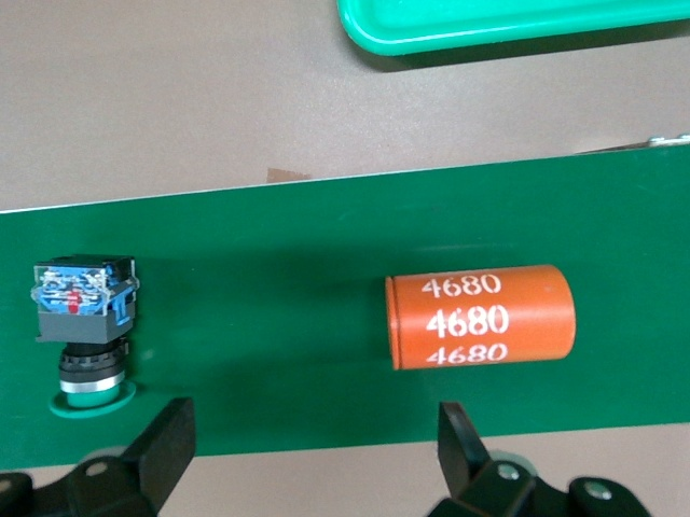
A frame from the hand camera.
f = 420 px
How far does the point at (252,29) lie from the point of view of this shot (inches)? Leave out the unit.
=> 10.4
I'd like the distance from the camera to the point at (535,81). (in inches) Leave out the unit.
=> 10.4
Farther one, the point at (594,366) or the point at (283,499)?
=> point at (283,499)
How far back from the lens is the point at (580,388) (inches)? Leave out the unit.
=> 8.8
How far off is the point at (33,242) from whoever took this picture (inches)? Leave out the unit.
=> 8.5
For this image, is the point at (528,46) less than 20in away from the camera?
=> Yes.
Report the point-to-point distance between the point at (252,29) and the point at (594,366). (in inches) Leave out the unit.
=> 11.2
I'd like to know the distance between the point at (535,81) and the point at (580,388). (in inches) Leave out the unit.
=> 7.4
